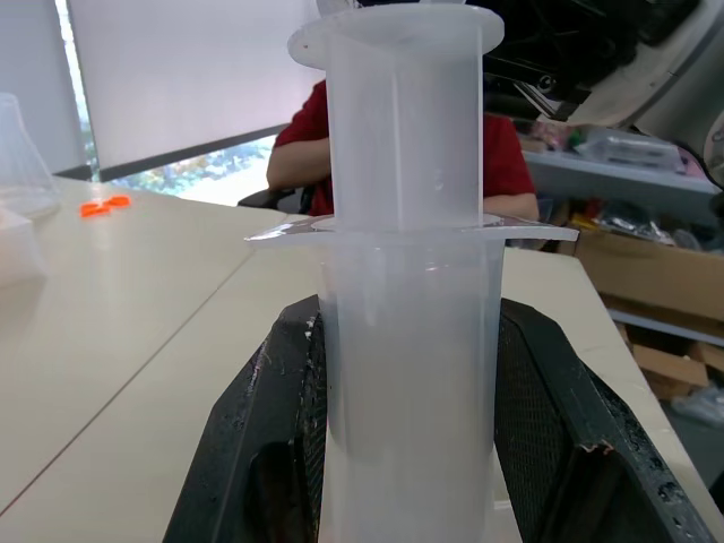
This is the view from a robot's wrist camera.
Next: the surface at x=582, y=119 or the surface at x=460, y=474, which is closer to the camera?
A: the surface at x=460, y=474 B: the surface at x=582, y=119

A

the syringe barrel at x=410, y=341 vs the surface at x=111, y=205, which is further away
A: the syringe barrel at x=410, y=341 B: the surface at x=111, y=205

B

What is the true 3D distance from the syringe barrel at x=410, y=341 to the surface at x=460, y=474?
A: 2.0 centimetres B: 1.3 centimetres C: 3.0 centimetres

C

Could you estimate how far the surface at x=526, y=355 is from the camera?
A: 4.8 centimetres B: 7.2 centimetres

B

Please tell me the depth of the surface at x=472, y=54 as seen from the camera.
A: 3.7 centimetres B: 7.7 centimetres

B

Work out how far the surface at x=410, y=36 is from the camera's viewpoint.
A: 7.4 centimetres B: 31.2 centimetres C: 15.2 centimetres

A

Work out how far the surface at x=66, y=423 is from the camera's viewpoint.
A: 12.2 centimetres B: 26.4 centimetres C: 2.6 centimetres D: 5.6 centimetres

B

